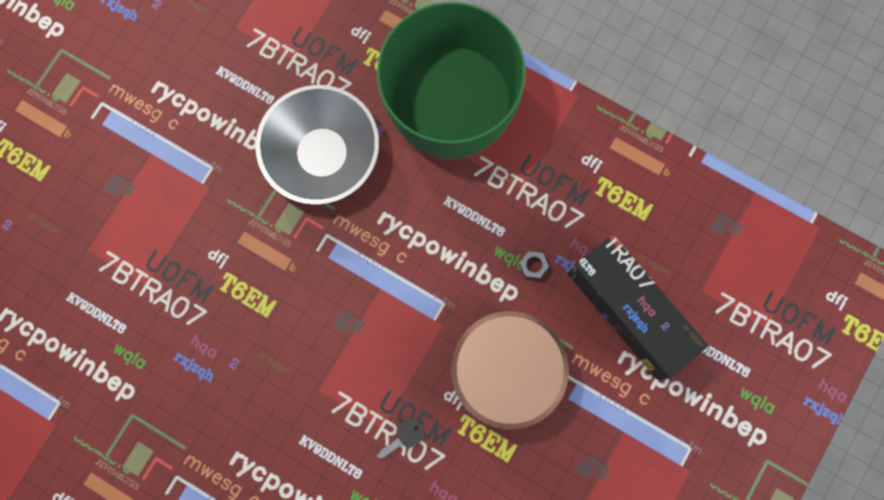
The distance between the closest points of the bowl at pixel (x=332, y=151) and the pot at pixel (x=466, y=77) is 0.5 inches.
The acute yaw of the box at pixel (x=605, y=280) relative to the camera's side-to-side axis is 51 deg.
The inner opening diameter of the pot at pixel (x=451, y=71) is 4.1 inches.
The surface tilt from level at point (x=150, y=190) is 0 deg.
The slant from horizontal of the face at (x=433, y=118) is 0 deg.
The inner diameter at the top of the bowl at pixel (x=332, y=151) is 3.5 inches.
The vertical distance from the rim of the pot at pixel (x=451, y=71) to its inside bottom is 2.6 inches.
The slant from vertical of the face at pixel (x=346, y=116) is 46 deg.
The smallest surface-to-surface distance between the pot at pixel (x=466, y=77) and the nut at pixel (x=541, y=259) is 3.4 inches.
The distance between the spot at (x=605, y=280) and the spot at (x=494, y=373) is 4.1 inches.
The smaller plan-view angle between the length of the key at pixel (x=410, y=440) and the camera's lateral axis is 35 deg.
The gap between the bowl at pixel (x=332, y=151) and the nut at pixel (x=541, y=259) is 5.2 inches.
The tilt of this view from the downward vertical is 10 deg.
